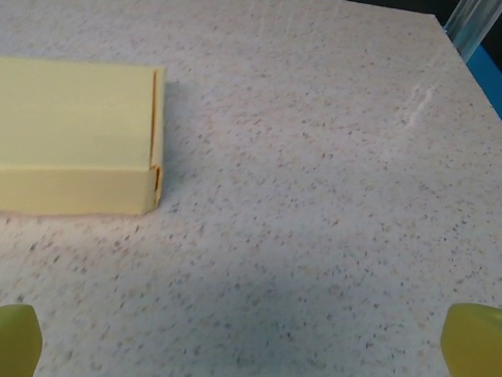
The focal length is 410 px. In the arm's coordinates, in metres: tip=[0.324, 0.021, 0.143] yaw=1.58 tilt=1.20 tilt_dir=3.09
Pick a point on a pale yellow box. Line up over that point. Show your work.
Pale yellow box: at (7, 134)
Spot straight below the gripper: below the picture
Error right in the picture ≈ -0.121 m
Error up in the picture ≈ 0.137 m
Picture right, in the arm's axes = (cos(yaw), sin(yaw)) = (cos(1.58), sin(1.58)) = (-0.009, 1.000)
Picture up, in the arm's axes = (-sin(yaw), cos(yaw)) = (-1.000, -0.009)
Move = error right * picture right + error up * picture up = -0.121 * (-0.009, 1.000) + 0.137 * (-1.000, -0.009) = (-0.136, -0.122) m
New position = tip + move = (0.324, 0.021) + (-0.136, -0.122) = (0.188, -0.101) m
Distance to move = sqrt((-0.136)^2 + (-0.122)^2) = 0.183 m
Lined up to begin with (within 0.02 m)? 0.183 >= 0.02, so no
